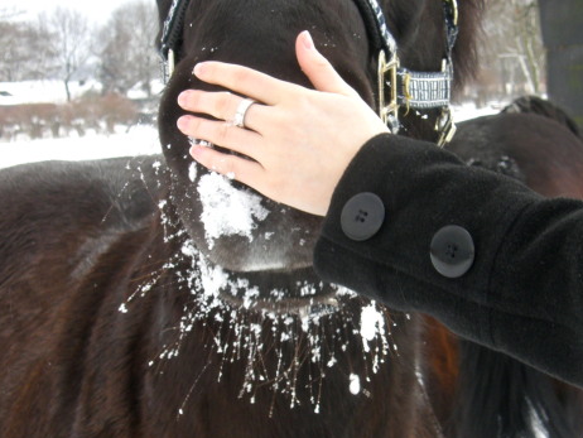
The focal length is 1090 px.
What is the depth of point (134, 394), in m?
0.919
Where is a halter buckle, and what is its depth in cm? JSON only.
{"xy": [389, 90], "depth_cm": 88.6}
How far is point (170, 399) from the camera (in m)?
0.878
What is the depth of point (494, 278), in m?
0.644
